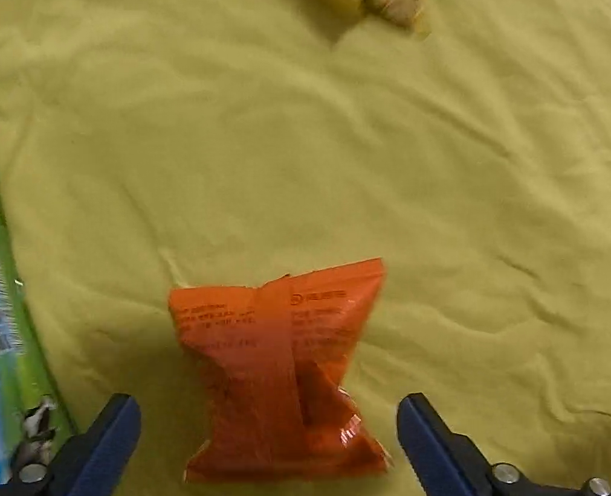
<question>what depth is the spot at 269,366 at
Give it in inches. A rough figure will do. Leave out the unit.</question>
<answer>4</answer>
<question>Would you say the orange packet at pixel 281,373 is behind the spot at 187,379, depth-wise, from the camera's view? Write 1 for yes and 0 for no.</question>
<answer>0</answer>
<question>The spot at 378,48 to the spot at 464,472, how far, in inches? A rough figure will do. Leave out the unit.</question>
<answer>6</answer>
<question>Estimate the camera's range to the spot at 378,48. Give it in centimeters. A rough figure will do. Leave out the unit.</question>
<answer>14</answer>
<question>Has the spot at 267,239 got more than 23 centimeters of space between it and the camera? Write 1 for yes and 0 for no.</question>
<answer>0</answer>
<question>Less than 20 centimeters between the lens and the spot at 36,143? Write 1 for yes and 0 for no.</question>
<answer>1</answer>
